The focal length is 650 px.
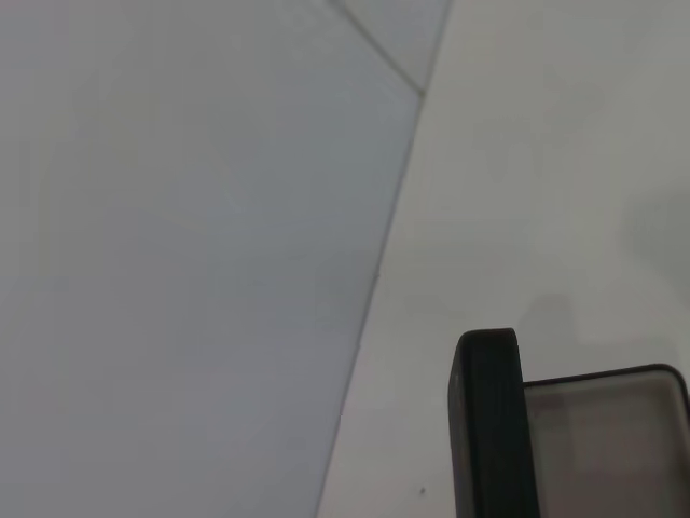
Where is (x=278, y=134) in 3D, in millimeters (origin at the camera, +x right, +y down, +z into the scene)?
(-34, -73, 374)

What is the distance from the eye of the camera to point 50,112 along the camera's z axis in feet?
0.921

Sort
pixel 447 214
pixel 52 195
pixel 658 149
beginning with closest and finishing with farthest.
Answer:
pixel 52 195 < pixel 658 149 < pixel 447 214

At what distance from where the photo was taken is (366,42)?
435 mm

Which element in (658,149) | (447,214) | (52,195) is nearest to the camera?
(52,195)

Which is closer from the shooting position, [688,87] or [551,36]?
[688,87]

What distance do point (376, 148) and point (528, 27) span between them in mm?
130

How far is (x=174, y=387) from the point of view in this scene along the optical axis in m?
0.316

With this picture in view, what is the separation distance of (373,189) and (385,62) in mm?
90

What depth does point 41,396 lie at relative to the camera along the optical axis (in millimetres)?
271

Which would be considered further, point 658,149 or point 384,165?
point 384,165

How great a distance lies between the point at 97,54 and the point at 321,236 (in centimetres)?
15.9

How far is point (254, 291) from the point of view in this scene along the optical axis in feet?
1.165

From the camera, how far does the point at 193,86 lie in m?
0.334

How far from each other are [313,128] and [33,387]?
0.694 feet

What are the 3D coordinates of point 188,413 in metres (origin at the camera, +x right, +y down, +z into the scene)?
(-0.073, 0.074, 0.321)

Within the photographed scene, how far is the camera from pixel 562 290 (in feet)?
1.111

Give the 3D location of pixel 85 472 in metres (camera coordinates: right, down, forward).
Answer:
(-0.107, 0.090, 0.283)

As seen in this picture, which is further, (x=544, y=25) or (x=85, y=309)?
(x=544, y=25)

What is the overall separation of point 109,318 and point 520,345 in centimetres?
20.2

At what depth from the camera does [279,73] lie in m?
0.377

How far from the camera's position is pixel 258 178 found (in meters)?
0.361

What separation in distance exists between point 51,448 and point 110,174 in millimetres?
120
